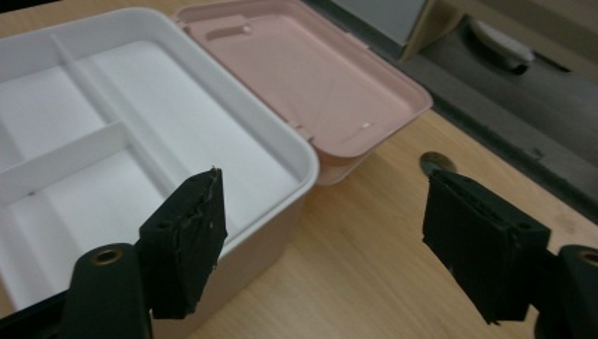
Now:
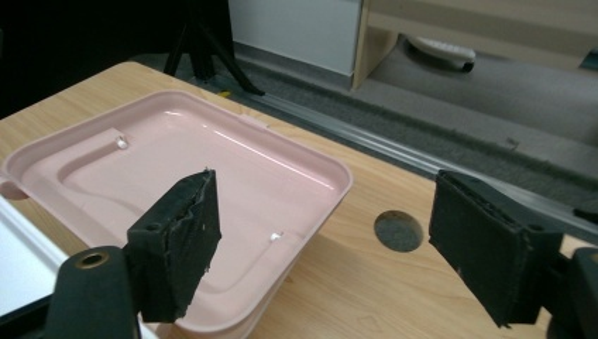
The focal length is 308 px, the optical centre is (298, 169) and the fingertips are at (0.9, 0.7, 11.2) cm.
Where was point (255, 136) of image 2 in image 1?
[353, 54]
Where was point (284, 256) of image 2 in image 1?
[373, 138]
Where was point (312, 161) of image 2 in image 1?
[396, 84]
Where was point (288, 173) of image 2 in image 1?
[374, 87]
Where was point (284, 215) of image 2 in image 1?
[372, 113]
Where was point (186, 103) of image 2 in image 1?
[298, 13]
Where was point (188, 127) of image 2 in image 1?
[296, 34]
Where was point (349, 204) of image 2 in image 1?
[402, 137]
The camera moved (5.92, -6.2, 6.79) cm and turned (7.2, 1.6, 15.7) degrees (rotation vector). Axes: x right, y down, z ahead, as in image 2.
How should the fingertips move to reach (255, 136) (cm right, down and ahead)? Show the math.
In image 1: (353, 54)
Lens distortion: small
Corrected for the turn = (353, 54) rotated by (-7.2, -1.6, -15.7) degrees = (316, 87)
Disparity in x = 316 − 255 = 61 px
Pixels from centre = 316 − 298 = 18 px
Depth = (focal length × move right − pixels from centre × move ahead) / disparity = (308 × 5.92 − 18 × 6.79) / 61 = (1823.36 − 122.22) / 61 = 1701.14 / 61 = 27.9 cm
Right of the camera = (x − centre x) × depth / focal length = (255 − 298) × 27.9 / 308 = -3.9 cm
Down from the camera = (y − centre y) × depth / focal length = (136 − 169) × 27.9 / 308 = -3.0 cm
Offset = (right, down, depth) − fingertips = (-3.9, -3.0, 27.9) − (0.9, 0.7, 11.2) = (-4.8, -3.7, 16.7) cm
If I closed now, would that point be between the fingertips? no
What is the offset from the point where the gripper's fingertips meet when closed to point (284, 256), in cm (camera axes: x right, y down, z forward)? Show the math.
In image 1: (373, 138)
Lens distortion: small
Corrected for the turn = (373, 138) rotated by (-7.2, -1.6, -15.7) degrees = (358, 159)
Disparity in y = 159 − 256 = -97 px
Pixels from centre = 159 − 169 = -10 px
Depth = (focal length × move down − pixels from centre × move ahead) / disparity = (308 × (-6.2) − (-10) × 6.79) / (-97) = (-1909.6 − (-67.9)) / (-97) = -1841.7 / (-97) = 19.0 cm
Right of the camera = (x − centre x) × depth / focal length = (284 − 298) × 19.0 / 308 = -0.9 cm
Down from the camera = (y − centre y) × depth / focal length = (256 − 169) × 19.0 / 308 = 5.4 cm
Offset = (right, down, depth) − fingertips = (-0.9, 5.4, 19.0) − (0.9, 0.7, 11.2) = (-1.8, 4.7, 7.8) cm
If I closed now, would that point be between the fingertips? no
